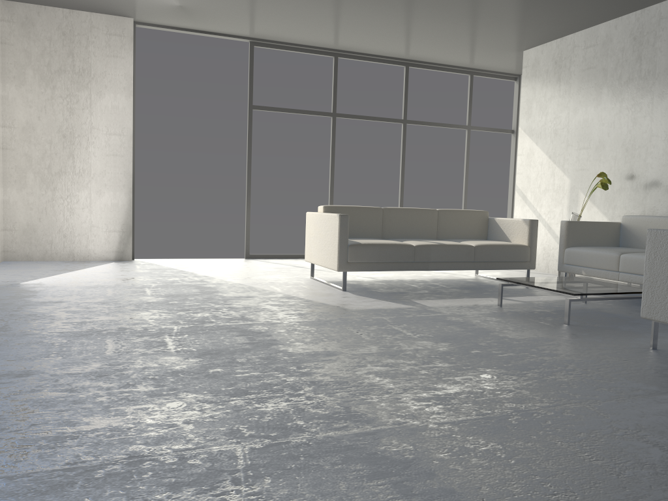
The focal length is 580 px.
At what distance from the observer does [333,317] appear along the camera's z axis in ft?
11.2

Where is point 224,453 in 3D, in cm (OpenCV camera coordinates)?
(-29, 53, 151)

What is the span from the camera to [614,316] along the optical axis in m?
3.73

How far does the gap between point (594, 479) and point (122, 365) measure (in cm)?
171

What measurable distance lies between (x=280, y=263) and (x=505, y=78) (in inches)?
160

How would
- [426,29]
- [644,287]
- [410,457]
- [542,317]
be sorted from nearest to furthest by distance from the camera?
[410,457] → [644,287] → [542,317] → [426,29]

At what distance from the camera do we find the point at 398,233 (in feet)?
17.2

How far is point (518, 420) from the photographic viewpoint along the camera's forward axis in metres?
1.82

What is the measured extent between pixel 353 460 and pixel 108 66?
5523 mm

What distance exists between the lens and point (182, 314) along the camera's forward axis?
132 inches

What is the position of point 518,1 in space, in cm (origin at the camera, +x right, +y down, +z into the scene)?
(162, -219, 510)

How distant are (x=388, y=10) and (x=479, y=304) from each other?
3.03 metres

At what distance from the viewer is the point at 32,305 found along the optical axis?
3.45 metres

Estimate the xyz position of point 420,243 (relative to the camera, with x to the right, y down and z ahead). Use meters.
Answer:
(0.70, -0.06, 4.69)

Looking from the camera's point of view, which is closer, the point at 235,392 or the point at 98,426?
the point at 98,426

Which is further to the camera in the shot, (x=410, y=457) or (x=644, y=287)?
(x=644, y=287)

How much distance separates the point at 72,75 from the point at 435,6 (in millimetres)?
3599

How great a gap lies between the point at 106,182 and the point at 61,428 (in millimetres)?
4758

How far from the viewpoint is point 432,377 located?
2256mm

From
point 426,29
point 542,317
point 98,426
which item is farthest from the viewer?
point 426,29

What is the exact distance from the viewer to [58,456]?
57.5 inches

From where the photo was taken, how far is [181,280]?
15.6 ft

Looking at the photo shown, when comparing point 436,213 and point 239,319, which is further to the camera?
point 436,213
